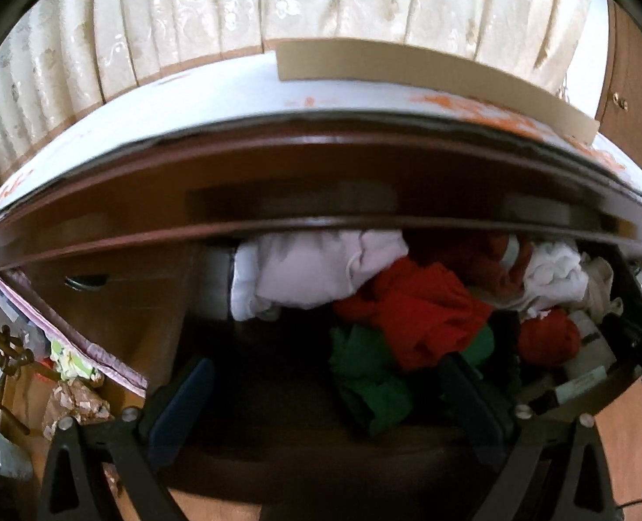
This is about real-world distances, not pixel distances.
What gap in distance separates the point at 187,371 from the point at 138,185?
0.081 m

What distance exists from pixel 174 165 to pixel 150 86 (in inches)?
19.24

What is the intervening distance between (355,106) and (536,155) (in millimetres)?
86

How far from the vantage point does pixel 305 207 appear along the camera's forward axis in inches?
4.64

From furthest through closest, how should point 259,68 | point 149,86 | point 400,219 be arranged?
1. point 149,86
2. point 259,68
3. point 400,219

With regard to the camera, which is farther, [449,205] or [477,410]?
[449,205]

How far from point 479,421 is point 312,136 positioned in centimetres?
11.2

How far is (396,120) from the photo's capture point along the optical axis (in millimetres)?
86

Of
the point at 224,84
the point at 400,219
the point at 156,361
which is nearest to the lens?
the point at 156,361

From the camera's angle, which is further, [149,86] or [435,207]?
[149,86]

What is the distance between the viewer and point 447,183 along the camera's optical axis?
10.3cm

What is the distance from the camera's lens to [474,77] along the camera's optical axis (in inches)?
5.37

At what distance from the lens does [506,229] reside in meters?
0.130

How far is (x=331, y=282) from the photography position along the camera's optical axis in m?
0.135

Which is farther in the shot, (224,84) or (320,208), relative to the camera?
(224,84)

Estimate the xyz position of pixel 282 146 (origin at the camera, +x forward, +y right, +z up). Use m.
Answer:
(0.088, -0.014, 0.040)

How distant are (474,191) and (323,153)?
0.071 metres

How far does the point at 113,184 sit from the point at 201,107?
2.15 inches

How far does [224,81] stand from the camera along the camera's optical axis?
17.6cm

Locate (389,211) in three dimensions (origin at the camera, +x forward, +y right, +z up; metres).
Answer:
(0.121, 0.032, 0.023)

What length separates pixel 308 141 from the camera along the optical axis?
0.286 ft

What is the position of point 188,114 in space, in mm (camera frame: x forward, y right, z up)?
(99, -60, 68)

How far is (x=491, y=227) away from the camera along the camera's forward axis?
0.423 feet
